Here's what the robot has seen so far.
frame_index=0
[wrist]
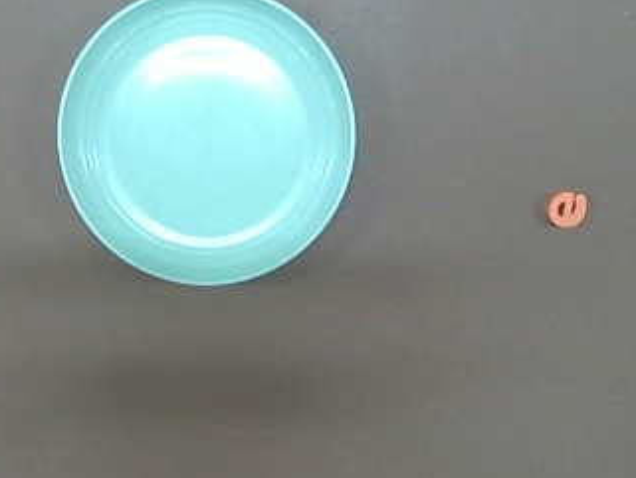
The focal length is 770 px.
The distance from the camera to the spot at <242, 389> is 565mm.
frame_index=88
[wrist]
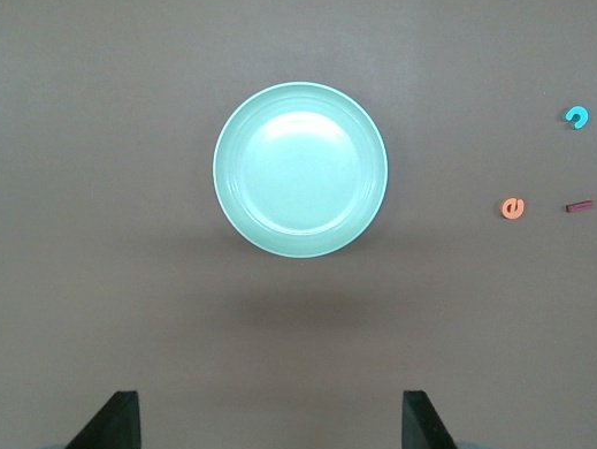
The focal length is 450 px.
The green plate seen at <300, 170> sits 525mm from the camera.
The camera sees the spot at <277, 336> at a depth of 568mm.
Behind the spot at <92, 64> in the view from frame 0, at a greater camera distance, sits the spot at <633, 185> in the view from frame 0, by 78mm.
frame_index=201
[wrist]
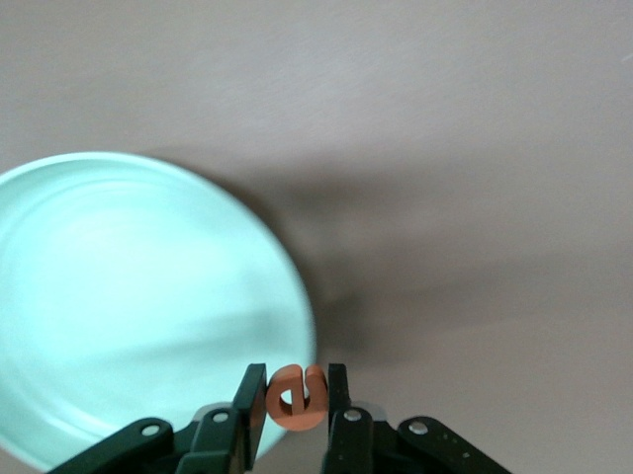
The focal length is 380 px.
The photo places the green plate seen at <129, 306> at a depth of 216mm.
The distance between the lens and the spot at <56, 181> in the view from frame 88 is 541mm.
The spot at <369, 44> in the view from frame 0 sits 532mm from the camera.
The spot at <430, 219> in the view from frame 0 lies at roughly 559mm from the camera.
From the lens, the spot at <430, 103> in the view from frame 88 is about 511mm away.
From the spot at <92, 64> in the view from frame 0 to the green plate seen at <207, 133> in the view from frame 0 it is 90mm.
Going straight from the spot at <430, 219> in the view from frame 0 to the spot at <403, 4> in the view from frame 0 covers 147mm.
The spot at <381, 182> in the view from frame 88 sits 505mm from the camera.
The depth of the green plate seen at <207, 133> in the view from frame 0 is 525mm.
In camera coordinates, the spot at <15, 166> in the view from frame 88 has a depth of 538mm.
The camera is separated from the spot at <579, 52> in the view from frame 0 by 550mm.
